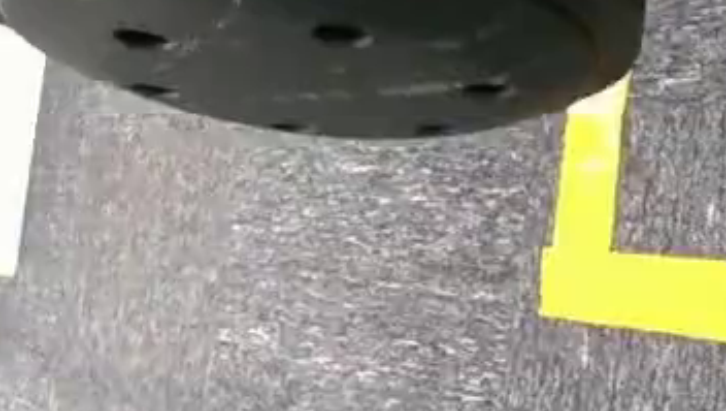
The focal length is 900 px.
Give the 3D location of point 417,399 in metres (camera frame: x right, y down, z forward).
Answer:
(0.047, 0.164, 0.745)

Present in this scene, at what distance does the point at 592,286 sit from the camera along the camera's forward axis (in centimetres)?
63.2

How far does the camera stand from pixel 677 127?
1.977ft

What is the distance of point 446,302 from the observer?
0.738 meters

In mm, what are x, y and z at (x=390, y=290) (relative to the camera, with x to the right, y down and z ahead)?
(26, 75, 788)

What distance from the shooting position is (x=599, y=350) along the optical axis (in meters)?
0.618

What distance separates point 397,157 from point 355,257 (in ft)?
0.321

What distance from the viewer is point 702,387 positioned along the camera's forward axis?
55.5cm

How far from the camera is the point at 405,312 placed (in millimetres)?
772

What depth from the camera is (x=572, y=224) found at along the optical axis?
2.151 ft

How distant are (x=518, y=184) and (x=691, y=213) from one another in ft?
0.506

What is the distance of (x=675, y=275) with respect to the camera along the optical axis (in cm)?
58.4

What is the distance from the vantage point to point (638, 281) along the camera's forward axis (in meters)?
0.605

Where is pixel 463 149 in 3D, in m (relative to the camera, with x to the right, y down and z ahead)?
(0.085, -0.045, 0.754)
